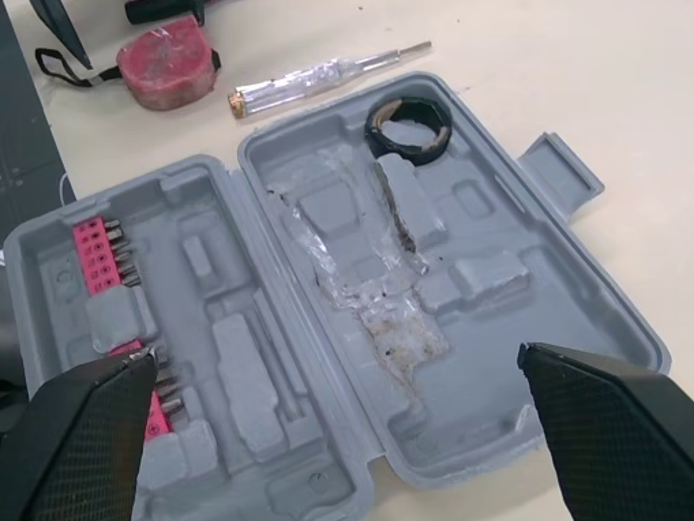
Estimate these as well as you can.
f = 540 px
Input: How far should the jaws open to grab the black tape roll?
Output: Somewhere near 1.8 inches.
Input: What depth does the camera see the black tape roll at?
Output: The depth is 11.5 inches.
